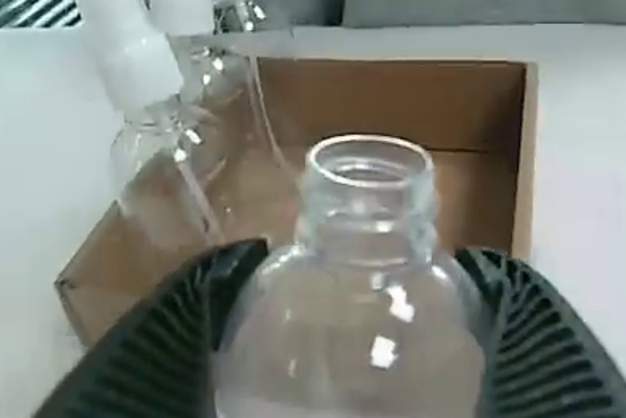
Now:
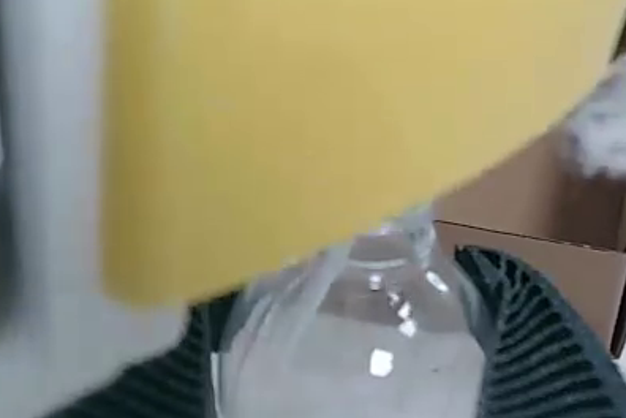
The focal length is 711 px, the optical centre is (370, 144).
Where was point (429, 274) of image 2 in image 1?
moved
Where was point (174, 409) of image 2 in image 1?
on the gripper
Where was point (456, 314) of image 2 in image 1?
moved
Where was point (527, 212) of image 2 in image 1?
hidden
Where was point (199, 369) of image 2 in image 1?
on the gripper
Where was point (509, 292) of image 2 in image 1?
on the gripper
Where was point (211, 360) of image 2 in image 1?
on the gripper
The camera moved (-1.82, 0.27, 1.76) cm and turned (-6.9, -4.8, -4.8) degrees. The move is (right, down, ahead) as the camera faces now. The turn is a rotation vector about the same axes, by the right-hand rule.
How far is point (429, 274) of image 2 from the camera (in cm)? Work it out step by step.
In image 1: it moved, so can't triangulate
Depth: about 11.4 cm
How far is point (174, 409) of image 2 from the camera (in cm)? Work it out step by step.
In image 1: it moves with the camera, so can't triangulate
Depth: about 8.8 cm
